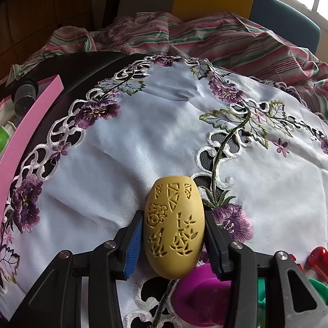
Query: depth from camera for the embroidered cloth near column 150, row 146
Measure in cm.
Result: 15.4 cm
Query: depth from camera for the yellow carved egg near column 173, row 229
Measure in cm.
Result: 9.3 cm
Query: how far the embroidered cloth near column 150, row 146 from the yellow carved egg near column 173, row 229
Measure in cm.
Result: 8.8 cm
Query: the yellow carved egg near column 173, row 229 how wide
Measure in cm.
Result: 4.0 cm
